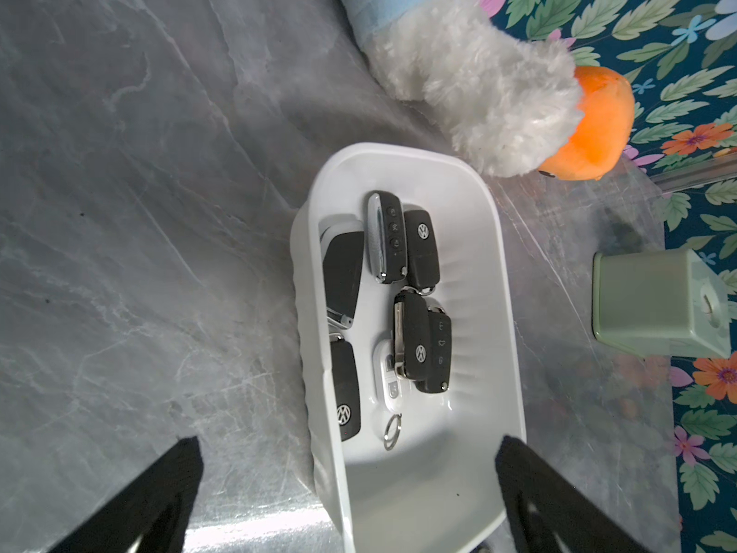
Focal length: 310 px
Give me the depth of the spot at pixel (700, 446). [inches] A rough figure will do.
I'd say 25 in.
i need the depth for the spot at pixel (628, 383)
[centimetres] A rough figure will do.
Estimated at 52 cm.
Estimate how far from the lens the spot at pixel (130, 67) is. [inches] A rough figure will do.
The depth is 7 in.
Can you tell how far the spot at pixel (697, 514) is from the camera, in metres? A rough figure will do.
It's 0.61 m away.
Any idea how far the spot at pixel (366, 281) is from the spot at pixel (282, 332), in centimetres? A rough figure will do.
Best guess: 8 cm.
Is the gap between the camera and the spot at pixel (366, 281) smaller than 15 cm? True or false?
False.
